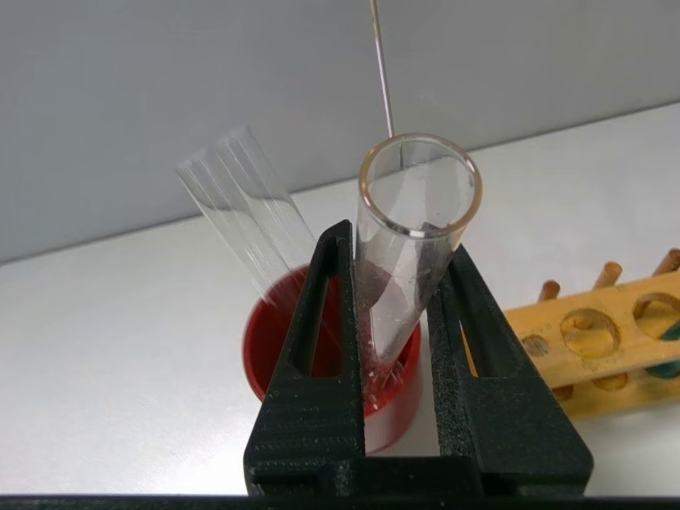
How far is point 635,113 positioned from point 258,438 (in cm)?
41.0

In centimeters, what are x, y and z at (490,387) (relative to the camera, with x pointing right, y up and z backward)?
(2.6, -2.3, -7.8)

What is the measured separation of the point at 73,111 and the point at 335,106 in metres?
0.173

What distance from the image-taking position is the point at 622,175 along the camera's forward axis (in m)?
0.332

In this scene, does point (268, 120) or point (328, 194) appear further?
point (328, 194)

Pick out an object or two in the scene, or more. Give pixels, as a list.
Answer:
- emptied test tube (410, 234)

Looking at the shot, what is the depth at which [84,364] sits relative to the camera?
0.340m

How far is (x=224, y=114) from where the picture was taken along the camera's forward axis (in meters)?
0.316

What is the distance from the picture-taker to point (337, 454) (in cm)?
7.0

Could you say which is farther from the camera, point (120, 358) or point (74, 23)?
point (120, 358)

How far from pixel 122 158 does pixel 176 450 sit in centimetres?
20.8

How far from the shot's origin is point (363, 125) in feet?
1.116

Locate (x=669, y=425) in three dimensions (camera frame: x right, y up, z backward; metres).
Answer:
(0.175, -0.091, -0.238)

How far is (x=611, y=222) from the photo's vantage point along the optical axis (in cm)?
31.3

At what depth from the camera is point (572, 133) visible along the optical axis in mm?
365

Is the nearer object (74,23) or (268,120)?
(74,23)

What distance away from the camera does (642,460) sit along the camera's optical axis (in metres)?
0.233

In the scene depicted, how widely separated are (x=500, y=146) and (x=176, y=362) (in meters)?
0.301
